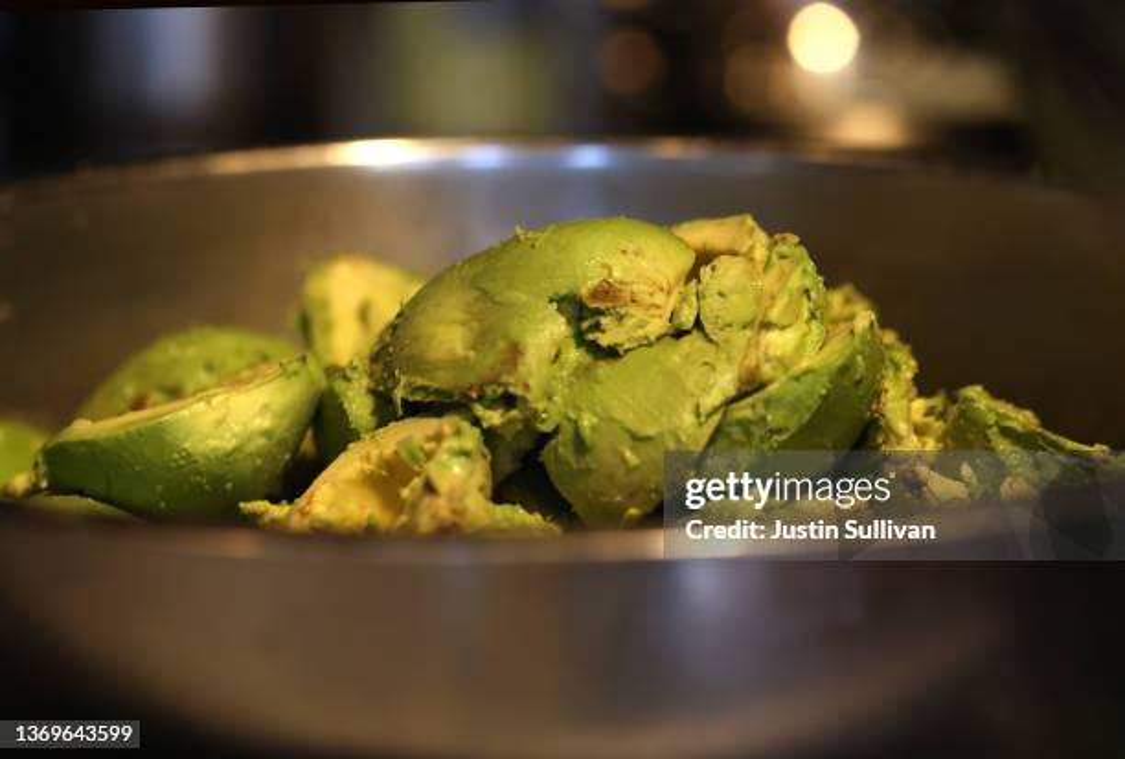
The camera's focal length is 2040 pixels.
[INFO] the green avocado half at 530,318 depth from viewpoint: 0.50 m
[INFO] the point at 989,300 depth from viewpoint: 0.62 m
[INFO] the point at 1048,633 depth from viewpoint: 0.44 m
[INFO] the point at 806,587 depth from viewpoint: 0.42 m
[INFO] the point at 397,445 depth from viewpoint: 0.48 m
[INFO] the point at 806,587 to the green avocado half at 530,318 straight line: 0.12 m
